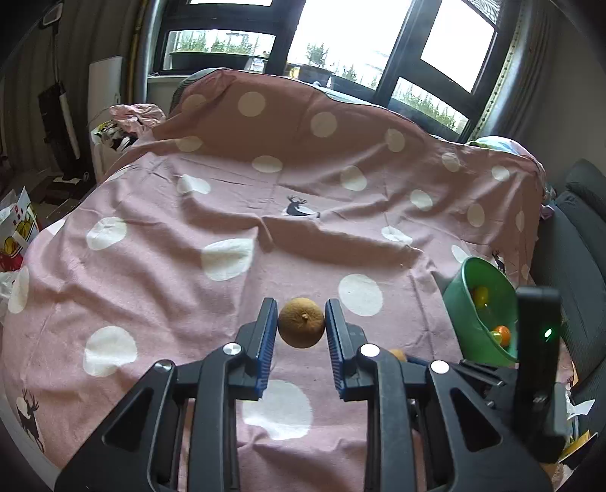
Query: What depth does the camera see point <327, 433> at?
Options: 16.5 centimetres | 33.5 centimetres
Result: 16.5 centimetres
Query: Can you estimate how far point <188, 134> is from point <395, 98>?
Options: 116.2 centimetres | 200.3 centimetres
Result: 116.2 centimetres
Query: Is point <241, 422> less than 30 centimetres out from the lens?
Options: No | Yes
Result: Yes
